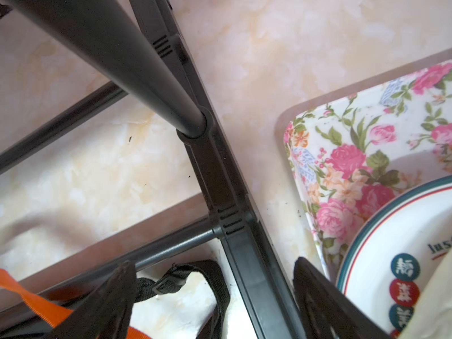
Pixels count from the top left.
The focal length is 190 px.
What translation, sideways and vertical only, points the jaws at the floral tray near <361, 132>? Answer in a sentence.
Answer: Aligning the claw with the floral tray near <361, 132> in the end effector's frame takes 0.128 meters right and 0.036 meters up.
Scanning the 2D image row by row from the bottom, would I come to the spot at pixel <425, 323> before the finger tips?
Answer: Yes.
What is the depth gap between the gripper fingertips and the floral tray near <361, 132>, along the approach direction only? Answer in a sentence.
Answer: Moving straight along its axis, the tool tip reaches the level of the floral tray near <361, 132> after 0.099 meters.
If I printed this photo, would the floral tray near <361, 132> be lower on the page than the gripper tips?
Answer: No.
